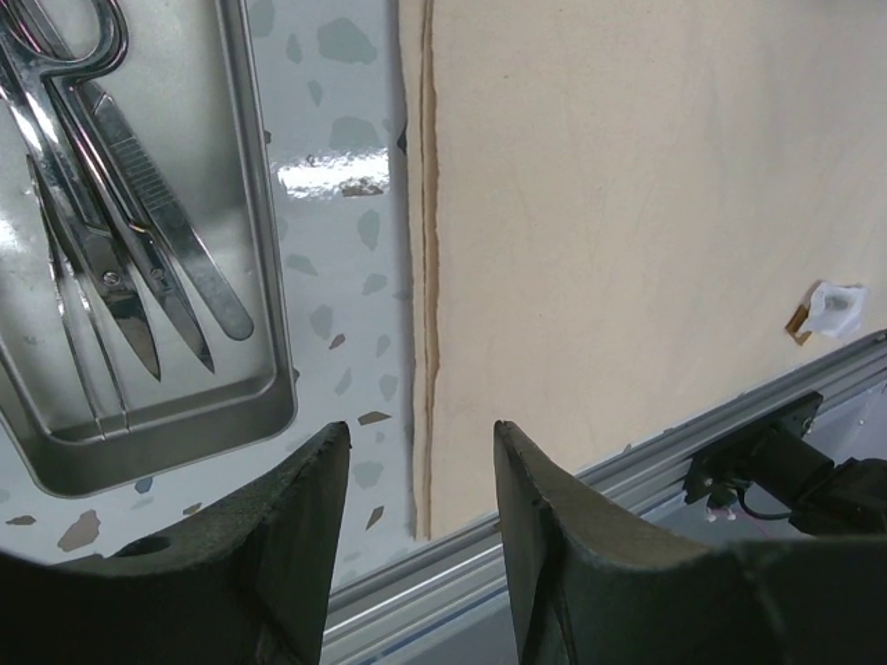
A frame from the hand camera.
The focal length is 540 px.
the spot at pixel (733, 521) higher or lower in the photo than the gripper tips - lower
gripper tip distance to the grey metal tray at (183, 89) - 126 mm
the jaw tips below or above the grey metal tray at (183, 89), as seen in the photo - below
